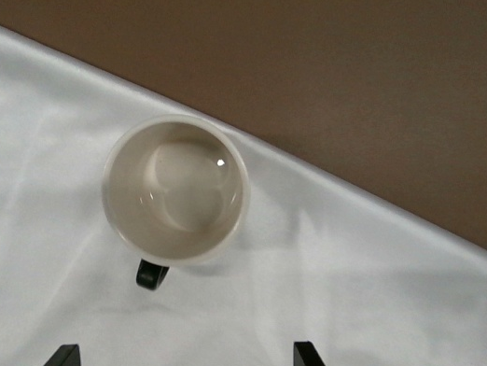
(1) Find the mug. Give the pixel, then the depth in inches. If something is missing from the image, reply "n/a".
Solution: (175,189), 12.4 in
